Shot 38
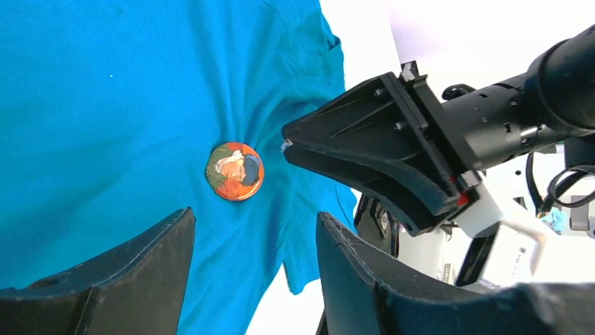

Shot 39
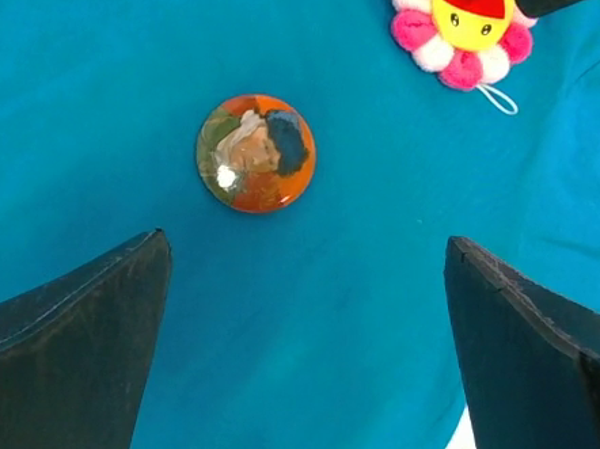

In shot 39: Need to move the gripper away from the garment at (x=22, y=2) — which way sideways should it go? Right.
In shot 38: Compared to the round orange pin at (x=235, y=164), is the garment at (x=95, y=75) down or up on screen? Up.
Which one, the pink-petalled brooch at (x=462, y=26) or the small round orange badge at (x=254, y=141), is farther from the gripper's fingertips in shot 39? The pink-petalled brooch.
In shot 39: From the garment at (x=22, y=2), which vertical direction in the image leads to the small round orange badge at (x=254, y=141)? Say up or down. Down.
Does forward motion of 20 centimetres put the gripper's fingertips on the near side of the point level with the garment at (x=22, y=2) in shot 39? Nope.
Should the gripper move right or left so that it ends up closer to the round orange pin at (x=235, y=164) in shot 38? Left.
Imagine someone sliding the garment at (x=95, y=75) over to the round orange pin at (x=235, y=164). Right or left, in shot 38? Right.
